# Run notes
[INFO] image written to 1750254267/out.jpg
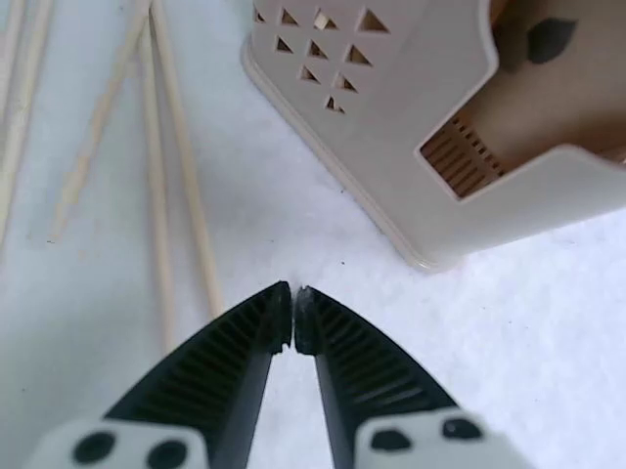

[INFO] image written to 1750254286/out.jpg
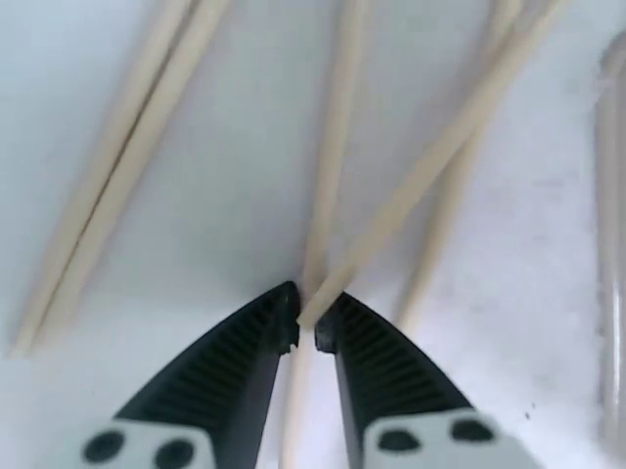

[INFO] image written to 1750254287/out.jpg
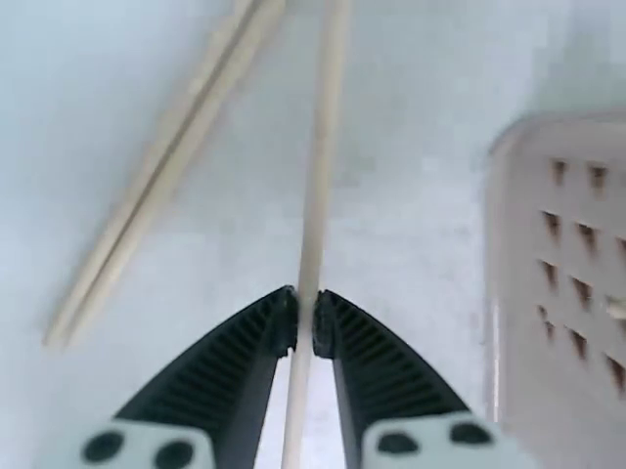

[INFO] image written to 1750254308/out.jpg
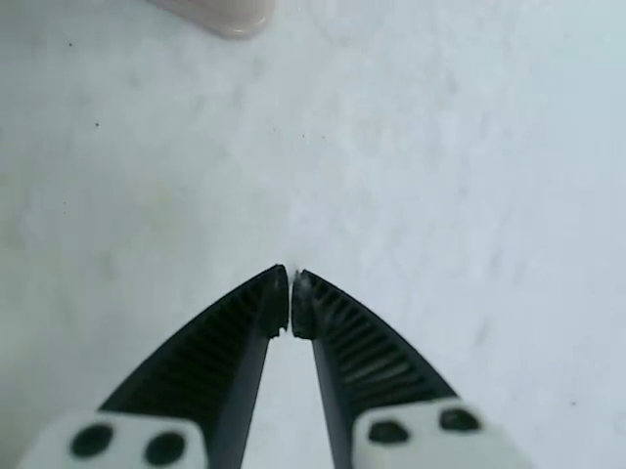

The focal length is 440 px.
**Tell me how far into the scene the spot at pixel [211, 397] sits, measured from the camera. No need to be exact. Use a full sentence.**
Seen from the camera, the spot at pixel [211, 397] lies at a depth of 0.09 metres.

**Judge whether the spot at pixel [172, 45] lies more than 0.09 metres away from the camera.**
Yes

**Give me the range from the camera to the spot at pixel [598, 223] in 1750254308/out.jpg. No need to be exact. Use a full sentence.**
Measured from the camera, the spot at pixel [598, 223] in 1750254308/out.jpg is 0.25 metres away.

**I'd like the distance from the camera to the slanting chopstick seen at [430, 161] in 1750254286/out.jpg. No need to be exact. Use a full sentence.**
Measured from the camera, the slanting chopstick seen at [430, 161] in 1750254286/out.jpg is 0.11 metres away.

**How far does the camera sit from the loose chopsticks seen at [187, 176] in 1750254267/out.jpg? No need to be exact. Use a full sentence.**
In camera coordinates, the loose chopsticks seen at [187, 176] in 1750254267/out.jpg has a depth of 0.19 metres.

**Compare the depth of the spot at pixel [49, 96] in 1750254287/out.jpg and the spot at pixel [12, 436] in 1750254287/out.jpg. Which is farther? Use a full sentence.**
Measured from the camera, the farther of the spot at pixel [49, 96] in 1750254287/out.jpg and the spot at pixel [12, 436] in 1750254287/out.jpg is the spot at pixel [12, 436] in 1750254287/out.jpg.

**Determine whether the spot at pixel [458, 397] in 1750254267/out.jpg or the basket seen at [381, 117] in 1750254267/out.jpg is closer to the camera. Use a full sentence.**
Of the spot at pixel [458, 397] in 1750254267/out.jpg and the basket seen at [381, 117] in 1750254267/out.jpg, nearest the camera position is the basket seen at [381, 117] in 1750254267/out.jpg.

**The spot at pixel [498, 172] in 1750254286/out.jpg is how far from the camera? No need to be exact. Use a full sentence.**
The spot at pixel [498, 172] in 1750254286/out.jpg has a depth from the camera of 0.11 metres.

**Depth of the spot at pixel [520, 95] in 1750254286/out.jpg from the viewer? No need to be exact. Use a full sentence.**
In camera coordinates, the spot at pixel [520, 95] in 1750254286/out.jpg has a depth of 0.11 metres.

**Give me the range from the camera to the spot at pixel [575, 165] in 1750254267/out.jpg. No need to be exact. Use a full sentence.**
From where the picture was taken, the spot at pixel [575, 165] in 1750254267/out.jpg is about 0.11 metres away.

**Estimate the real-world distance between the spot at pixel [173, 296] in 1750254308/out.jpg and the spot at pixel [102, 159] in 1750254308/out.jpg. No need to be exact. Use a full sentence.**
Measured point to point, the spot at pixel [173, 296] in 1750254308/out.jpg and the spot at pixel [102, 159] in 1750254308/out.jpg are 0.06 metres apart.

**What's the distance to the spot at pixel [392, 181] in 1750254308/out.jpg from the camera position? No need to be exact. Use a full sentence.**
The estimated depth of the spot at pixel [392, 181] in 1750254308/out.jpg from the camera is 0.21 metres.

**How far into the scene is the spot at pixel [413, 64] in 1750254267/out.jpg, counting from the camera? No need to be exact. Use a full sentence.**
The range from the camera to the spot at pixel [413, 64] in 1750254267/out.jpg is 0.12 metres.

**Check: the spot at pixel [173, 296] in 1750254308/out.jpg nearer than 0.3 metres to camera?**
Yes

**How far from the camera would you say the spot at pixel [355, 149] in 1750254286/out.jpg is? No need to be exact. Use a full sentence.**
Measured from the camera, the spot at pixel [355, 149] in 1750254286/out.jpg is 0.11 metres away.

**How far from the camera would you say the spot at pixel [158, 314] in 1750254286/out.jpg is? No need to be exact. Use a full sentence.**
Seen from the camera, the spot at pixel [158, 314] in 1750254286/out.jpg lies at a depth of 0.12 metres.

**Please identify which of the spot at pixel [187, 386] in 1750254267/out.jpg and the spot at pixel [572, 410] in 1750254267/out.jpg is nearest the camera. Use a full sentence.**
Comparing the spot at pixel [187, 386] in 1750254267/out.jpg and the spot at pixel [572, 410] in 1750254267/out.jpg, the smaller distance from the camera belongs to the spot at pixel [187, 386] in 1750254267/out.jpg.

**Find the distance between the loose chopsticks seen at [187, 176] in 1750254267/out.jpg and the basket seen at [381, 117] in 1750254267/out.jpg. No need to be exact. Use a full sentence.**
The Euclidean distance from the loose chopsticks seen at [187, 176] in 1750254267/out.jpg to the basket seen at [381, 117] in 1750254267/out.jpg measures 0.09 metres.

